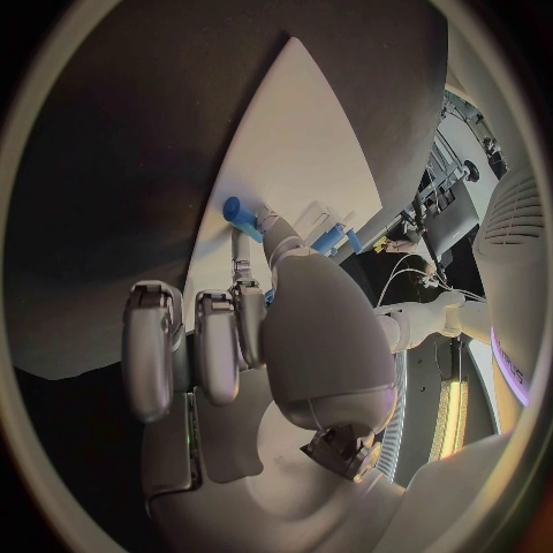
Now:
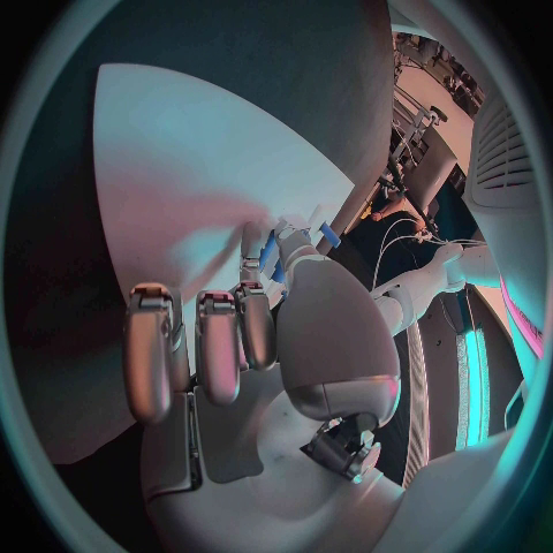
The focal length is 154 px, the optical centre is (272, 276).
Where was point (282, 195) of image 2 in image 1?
[336, 189]
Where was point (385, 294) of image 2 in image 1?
[387, 314]
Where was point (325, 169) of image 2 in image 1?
[367, 184]
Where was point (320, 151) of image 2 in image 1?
[369, 168]
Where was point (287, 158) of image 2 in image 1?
[349, 163]
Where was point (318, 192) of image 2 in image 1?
[356, 200]
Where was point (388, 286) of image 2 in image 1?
[391, 308]
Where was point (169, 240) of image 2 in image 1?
[264, 180]
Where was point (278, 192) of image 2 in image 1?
[334, 186]
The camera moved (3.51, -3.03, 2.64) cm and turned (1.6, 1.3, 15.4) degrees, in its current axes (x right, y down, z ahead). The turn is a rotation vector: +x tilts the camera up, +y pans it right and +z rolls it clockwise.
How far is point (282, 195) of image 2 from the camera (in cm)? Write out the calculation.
In image 1: (336, 189)
Lens distortion: too large to triangulate
Estimated depth ≈ 12.9 cm
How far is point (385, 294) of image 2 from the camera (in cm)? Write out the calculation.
In image 1: (387, 314)
Lens distortion: too large to triangulate
Estimated depth ≈ 32.6 cm
